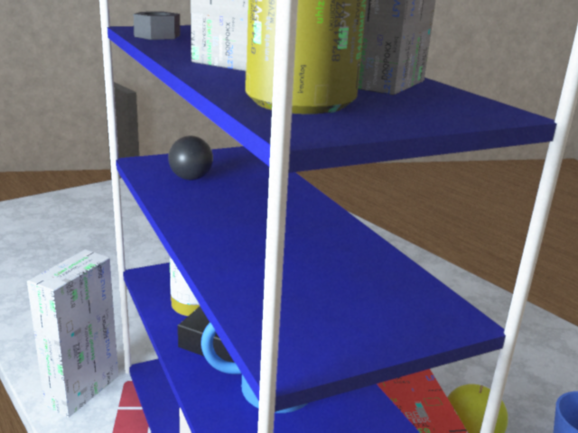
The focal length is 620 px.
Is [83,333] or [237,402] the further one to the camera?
[83,333]

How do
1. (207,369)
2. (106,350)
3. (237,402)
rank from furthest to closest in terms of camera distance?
1. (106,350)
2. (207,369)
3. (237,402)

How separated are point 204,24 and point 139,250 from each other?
0.727m

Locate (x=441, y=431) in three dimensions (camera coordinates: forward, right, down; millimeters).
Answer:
(651, 159, 225)

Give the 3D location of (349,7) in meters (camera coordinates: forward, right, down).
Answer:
(0.323, 0.032, -0.109)

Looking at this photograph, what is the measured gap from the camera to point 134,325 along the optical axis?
90.2 cm

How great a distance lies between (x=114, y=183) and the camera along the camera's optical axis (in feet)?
2.269

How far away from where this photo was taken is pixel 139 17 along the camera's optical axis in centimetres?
55.8

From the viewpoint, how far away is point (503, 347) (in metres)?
0.415

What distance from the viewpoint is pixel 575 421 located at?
2.315ft

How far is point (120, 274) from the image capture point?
2.429ft

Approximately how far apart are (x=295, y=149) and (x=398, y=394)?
490 millimetres

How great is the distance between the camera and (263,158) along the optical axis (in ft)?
0.982

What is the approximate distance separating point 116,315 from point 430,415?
0.488 metres

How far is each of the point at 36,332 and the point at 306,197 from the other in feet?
1.147

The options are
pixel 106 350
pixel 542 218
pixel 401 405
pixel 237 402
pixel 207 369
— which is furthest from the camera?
pixel 106 350

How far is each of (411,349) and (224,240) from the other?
0.191m

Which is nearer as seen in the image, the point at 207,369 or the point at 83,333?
the point at 207,369

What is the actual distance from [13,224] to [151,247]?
0.293 metres

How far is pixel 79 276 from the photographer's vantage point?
0.681m

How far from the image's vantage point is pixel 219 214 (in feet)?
1.842

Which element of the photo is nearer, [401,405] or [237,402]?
[237,402]

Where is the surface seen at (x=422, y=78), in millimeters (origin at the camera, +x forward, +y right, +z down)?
(437, 93, -97)
